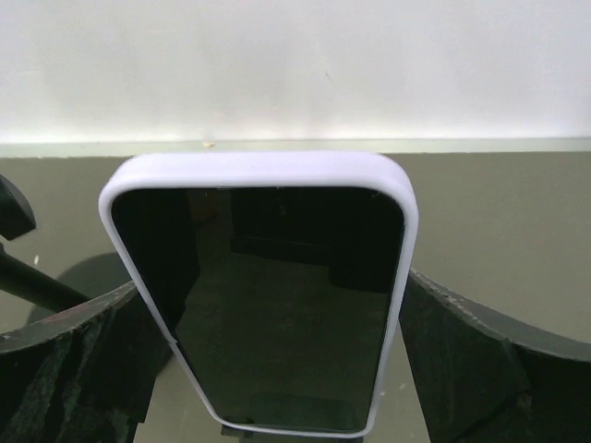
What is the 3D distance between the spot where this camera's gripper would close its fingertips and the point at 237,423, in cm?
8.1

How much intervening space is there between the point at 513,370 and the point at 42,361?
0.09m

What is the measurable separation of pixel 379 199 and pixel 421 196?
0.27 metres

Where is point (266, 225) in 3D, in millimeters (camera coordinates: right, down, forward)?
(-7, 0, 82)

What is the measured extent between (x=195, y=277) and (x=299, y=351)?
46 mm

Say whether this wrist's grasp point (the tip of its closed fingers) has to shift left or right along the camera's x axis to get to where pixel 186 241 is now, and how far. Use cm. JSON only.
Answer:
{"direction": "left", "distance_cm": 2.2}

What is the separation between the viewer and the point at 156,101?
1.152 ft

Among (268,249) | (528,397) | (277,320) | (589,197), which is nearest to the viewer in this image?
(528,397)

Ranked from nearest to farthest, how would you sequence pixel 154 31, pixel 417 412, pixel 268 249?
pixel 268 249 → pixel 417 412 → pixel 154 31

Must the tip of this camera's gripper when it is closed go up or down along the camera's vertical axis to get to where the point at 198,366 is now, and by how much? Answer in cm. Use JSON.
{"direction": "down", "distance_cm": 3.2}

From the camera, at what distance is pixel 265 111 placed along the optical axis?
35.8cm

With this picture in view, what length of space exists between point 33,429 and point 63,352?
14 mm

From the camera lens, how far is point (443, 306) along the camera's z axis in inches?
4.08

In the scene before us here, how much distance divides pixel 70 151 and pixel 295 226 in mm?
381

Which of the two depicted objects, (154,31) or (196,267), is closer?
(196,267)

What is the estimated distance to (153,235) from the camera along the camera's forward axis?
85 millimetres

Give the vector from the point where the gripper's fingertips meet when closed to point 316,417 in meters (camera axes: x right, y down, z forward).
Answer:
(0.013, 0.065, 0.009)

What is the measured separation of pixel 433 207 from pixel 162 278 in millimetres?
274

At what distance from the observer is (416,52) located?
12.05 inches

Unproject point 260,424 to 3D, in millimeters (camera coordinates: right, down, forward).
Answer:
(-16, 94, 169)

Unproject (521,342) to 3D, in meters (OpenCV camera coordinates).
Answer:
(0.048, 0.025, 0.075)

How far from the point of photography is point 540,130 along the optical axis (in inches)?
14.46

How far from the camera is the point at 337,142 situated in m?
0.37

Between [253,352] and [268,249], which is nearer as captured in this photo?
[268,249]

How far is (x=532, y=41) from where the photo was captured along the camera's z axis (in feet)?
0.97

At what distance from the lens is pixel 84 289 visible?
10.50 inches
